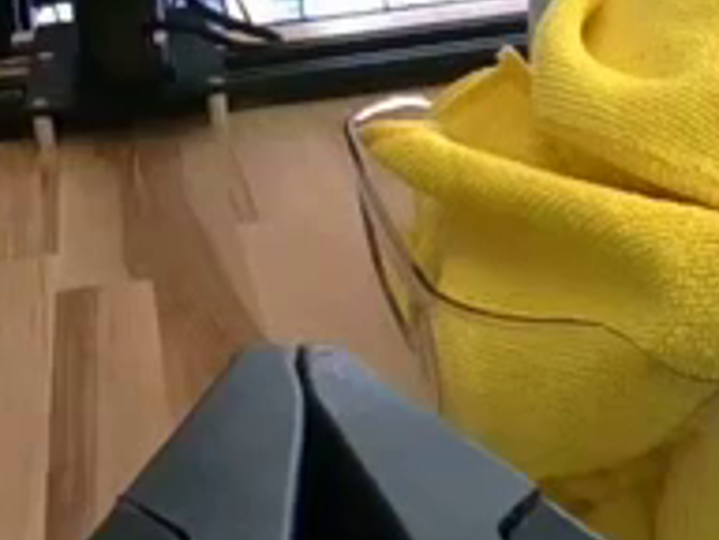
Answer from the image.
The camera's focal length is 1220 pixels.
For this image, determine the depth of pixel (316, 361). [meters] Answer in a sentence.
Pixel (316, 361) lies at roughly 0.103 m from the camera.
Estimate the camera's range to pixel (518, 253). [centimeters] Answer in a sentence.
Pixel (518, 253) is at a depth of 31.9 cm.
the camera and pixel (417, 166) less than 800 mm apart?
yep
